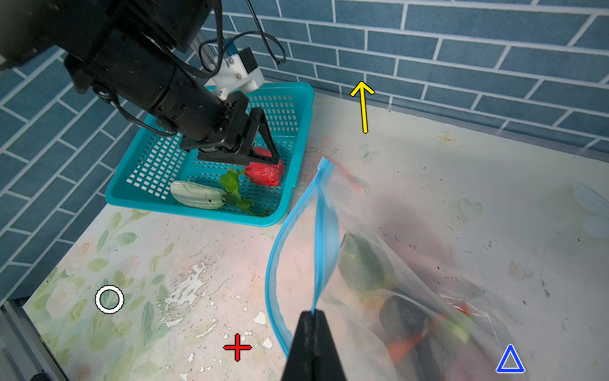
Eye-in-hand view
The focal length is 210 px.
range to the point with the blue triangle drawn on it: 274 mm
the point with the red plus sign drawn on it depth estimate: 341 mm
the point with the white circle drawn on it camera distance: 419 mm
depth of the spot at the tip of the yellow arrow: 488 mm
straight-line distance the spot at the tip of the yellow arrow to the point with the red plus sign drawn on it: 542 mm
